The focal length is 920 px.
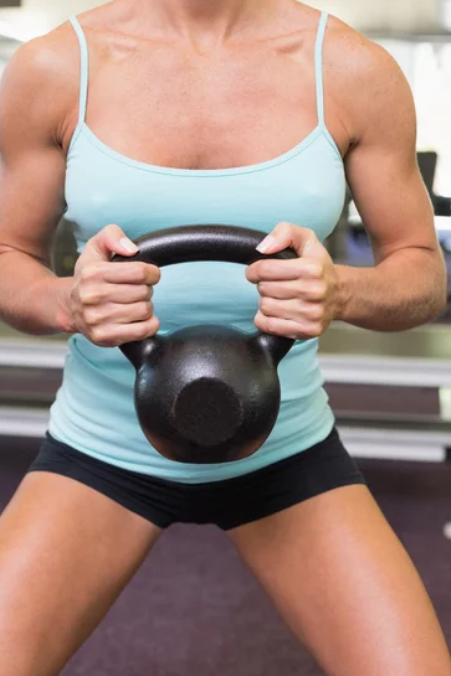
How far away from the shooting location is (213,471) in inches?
46.7

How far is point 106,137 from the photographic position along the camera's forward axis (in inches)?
44.6

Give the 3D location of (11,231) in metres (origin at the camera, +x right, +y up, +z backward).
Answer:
(-0.29, 0.14, -1.22)

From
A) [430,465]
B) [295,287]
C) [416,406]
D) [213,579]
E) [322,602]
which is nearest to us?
[295,287]

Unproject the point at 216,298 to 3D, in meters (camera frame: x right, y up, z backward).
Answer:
(-0.01, 0.05, -1.13)

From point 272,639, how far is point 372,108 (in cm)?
150

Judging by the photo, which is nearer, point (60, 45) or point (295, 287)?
point (295, 287)

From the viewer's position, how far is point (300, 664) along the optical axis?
2133 millimetres

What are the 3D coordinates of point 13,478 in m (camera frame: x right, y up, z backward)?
(-0.78, -0.52, -3.38)

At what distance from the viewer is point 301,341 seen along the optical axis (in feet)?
3.95

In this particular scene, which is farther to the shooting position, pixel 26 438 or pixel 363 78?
pixel 26 438

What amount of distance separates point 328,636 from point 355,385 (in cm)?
388

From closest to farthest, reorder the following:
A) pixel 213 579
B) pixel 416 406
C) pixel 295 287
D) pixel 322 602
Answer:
1. pixel 295 287
2. pixel 322 602
3. pixel 213 579
4. pixel 416 406

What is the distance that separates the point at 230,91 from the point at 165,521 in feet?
1.85

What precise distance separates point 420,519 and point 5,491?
1.43 m

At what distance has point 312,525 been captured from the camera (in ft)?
3.78

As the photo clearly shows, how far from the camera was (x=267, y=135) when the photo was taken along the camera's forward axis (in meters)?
1.14

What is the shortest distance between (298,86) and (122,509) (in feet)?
1.91

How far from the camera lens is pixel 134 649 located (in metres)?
2.18

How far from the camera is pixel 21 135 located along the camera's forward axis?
1.18 meters

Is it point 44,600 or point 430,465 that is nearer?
point 44,600

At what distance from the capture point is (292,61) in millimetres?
1187

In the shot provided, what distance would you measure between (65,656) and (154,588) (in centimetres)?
147
